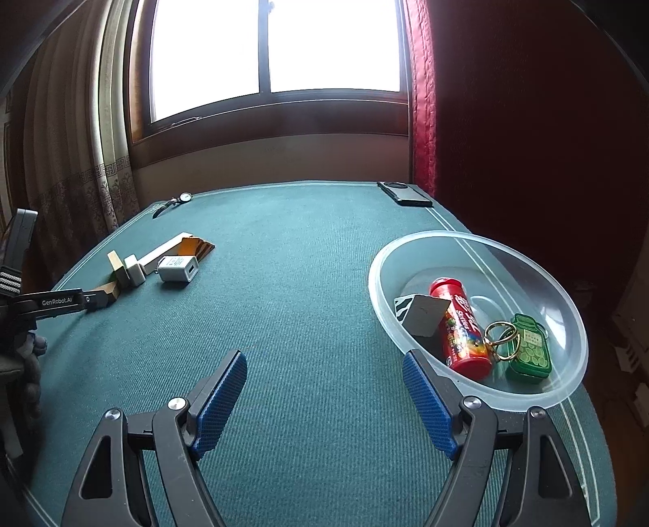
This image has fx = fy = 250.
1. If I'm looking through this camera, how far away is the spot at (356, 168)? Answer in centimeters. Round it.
72 cm.
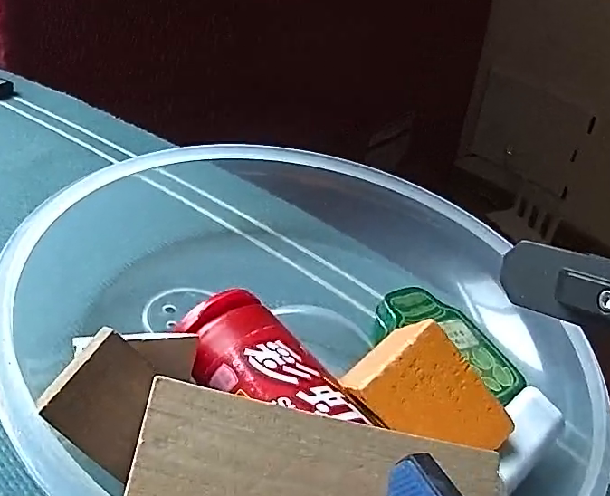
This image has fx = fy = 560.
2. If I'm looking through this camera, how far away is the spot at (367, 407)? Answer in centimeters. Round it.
14 cm.
